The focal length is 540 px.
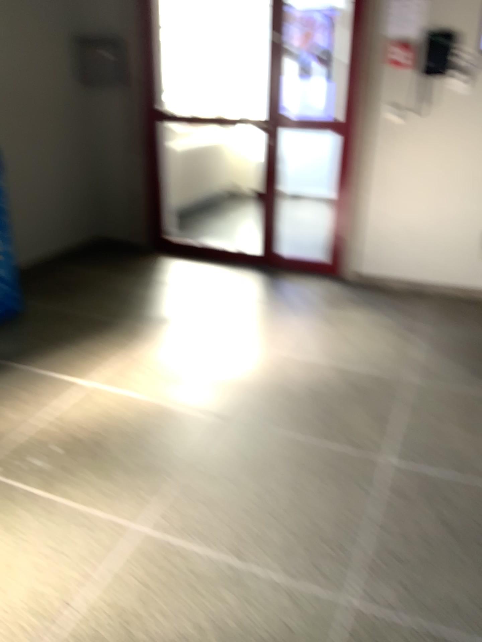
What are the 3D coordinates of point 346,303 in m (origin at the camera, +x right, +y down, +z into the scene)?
(0.70, -0.11, 3.62)

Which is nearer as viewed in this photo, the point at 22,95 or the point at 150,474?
the point at 150,474

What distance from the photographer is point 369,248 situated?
12.6ft

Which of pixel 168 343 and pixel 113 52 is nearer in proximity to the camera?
pixel 168 343

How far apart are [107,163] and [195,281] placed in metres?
1.39

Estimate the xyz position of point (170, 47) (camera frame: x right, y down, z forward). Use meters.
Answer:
(-0.60, -2.30, 4.57)

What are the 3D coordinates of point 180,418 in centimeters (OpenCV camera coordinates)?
(-27, 44, 235)

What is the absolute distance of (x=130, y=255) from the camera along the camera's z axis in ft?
14.7

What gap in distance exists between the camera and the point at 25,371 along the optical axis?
2701 mm

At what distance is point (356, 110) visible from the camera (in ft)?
11.6

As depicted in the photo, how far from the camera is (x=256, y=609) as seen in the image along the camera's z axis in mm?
1505

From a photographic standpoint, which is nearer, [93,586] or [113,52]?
[93,586]

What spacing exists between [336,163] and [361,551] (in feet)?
9.03

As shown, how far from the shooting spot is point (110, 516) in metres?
1.81

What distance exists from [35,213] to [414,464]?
3157 millimetres

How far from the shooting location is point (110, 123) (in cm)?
437

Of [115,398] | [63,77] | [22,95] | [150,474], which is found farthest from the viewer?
[63,77]

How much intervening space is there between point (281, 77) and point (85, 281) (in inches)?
78.2

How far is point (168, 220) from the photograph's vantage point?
15.5ft

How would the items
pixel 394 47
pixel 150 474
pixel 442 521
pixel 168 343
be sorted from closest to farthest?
1. pixel 442 521
2. pixel 150 474
3. pixel 168 343
4. pixel 394 47

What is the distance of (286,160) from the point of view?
3.91 metres

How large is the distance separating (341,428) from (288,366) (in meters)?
0.58

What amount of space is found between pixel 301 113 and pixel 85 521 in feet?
9.85
